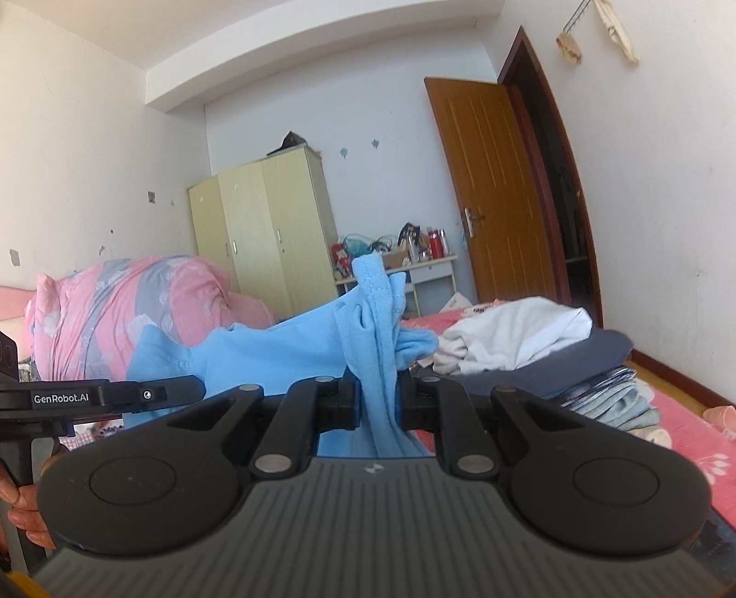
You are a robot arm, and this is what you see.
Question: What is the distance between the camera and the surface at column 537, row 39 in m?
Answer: 1.49

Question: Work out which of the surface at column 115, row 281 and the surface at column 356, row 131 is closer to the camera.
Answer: surface at column 115, row 281

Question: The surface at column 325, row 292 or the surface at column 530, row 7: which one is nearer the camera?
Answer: surface at column 530, row 7

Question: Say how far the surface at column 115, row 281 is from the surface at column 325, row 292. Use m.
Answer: 1.47

